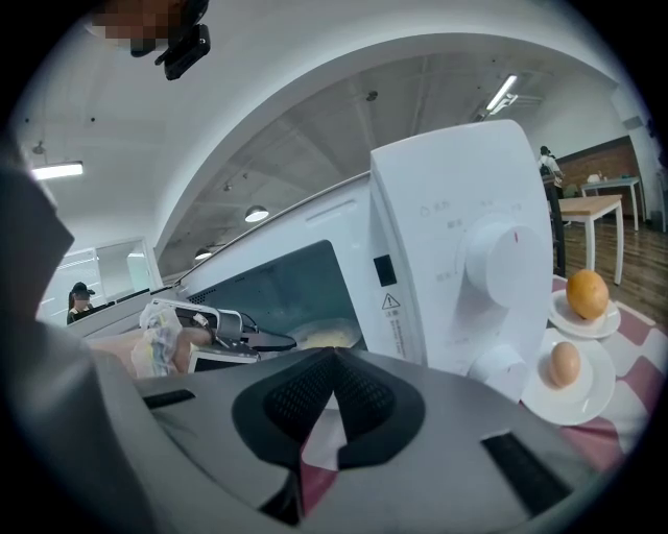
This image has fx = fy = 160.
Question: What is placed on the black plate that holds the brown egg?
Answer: The plate holding the brown egg is white rather than black, and only the egg is visible on it.

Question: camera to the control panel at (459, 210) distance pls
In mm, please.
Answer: Around 59 millimetres.

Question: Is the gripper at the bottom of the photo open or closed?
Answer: Slightly open

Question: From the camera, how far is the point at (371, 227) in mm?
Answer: Around 104 millimetres.

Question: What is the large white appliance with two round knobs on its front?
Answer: A microwave oven

